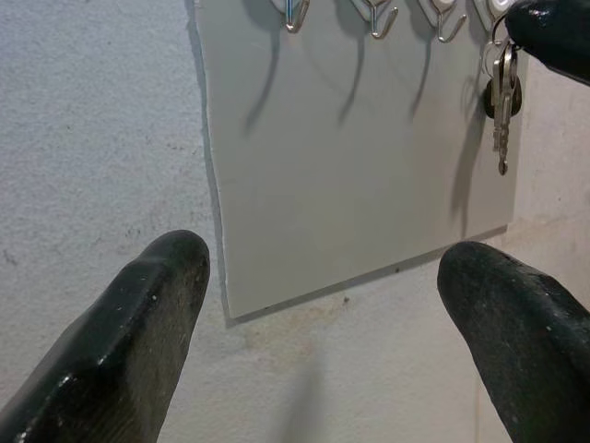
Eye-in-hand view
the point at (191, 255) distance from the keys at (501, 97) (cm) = 19.7
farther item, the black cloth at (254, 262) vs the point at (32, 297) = Not visible
